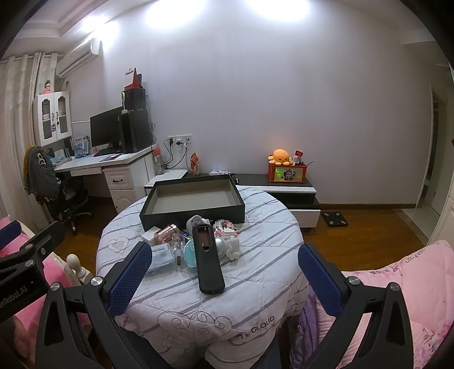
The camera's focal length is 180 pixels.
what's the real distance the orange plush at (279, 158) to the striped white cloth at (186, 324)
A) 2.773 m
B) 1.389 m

B

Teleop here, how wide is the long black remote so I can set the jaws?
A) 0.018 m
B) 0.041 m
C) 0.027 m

B

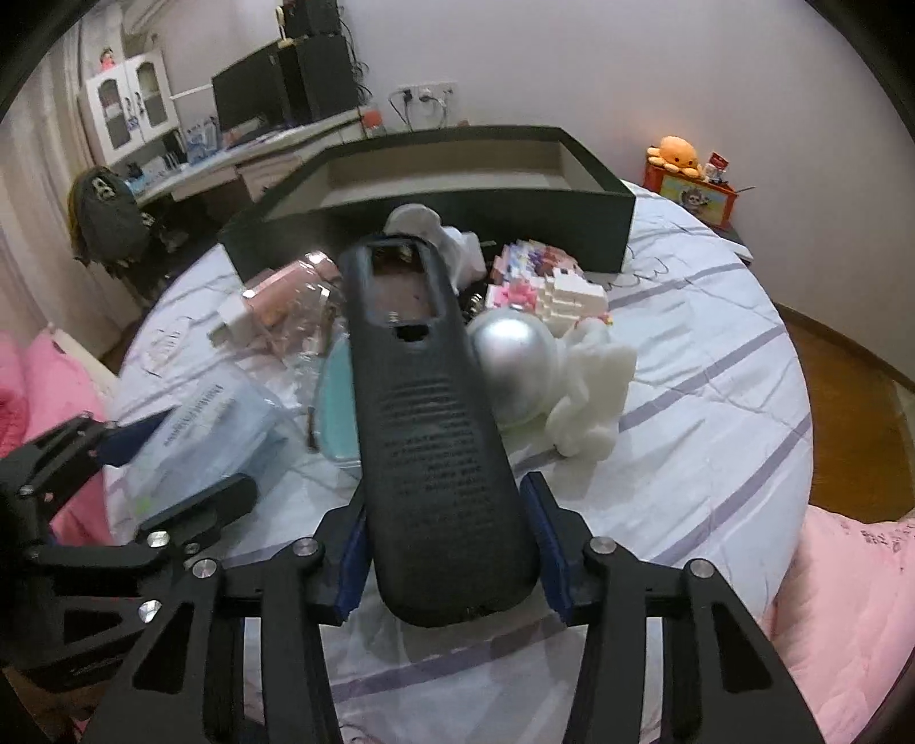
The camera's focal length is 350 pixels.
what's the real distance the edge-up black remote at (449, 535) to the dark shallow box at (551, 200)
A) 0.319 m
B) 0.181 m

B

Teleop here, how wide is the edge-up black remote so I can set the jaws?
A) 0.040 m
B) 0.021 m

A

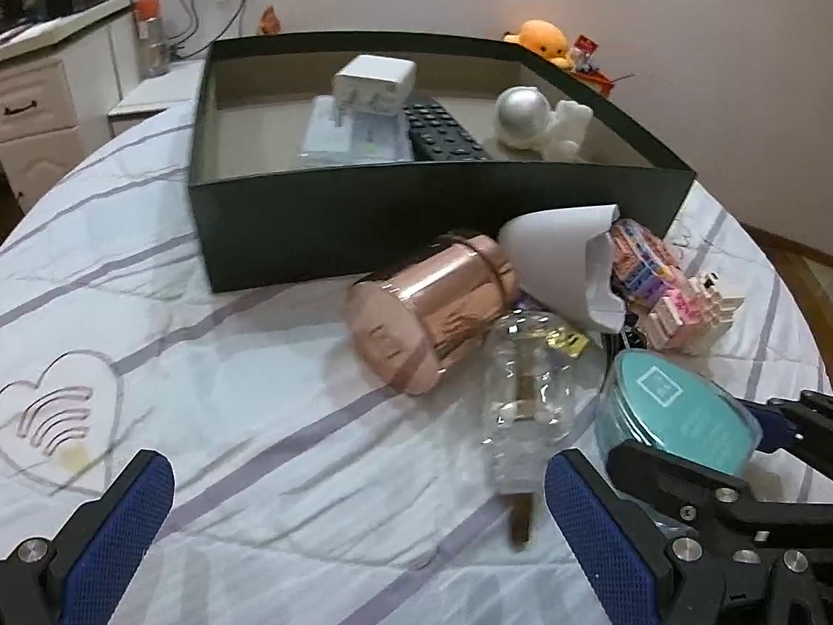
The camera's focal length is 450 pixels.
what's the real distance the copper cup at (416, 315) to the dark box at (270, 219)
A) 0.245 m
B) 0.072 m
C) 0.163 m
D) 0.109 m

B

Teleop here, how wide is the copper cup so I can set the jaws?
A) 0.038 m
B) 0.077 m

A

